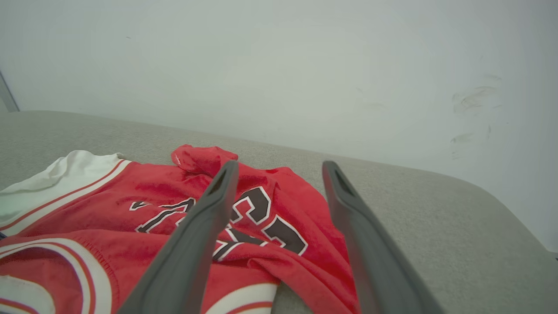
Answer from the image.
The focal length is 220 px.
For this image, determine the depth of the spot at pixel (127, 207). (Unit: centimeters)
21.3 cm

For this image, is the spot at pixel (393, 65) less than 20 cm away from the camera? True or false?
false

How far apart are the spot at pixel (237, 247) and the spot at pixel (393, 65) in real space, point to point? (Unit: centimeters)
47.8 cm

